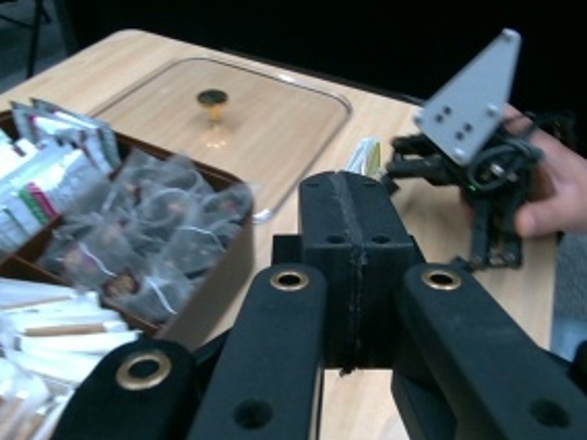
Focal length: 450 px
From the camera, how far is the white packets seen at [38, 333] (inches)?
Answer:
10.1 inches.
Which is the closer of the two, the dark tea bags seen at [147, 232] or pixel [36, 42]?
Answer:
The dark tea bags seen at [147, 232].
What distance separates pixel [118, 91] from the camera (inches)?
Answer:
21.1 inches.
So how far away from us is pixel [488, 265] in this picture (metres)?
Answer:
0.312 metres.
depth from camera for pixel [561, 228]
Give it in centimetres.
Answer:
31.4 centimetres.
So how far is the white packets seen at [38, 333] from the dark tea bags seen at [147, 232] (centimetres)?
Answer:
8.5 centimetres.
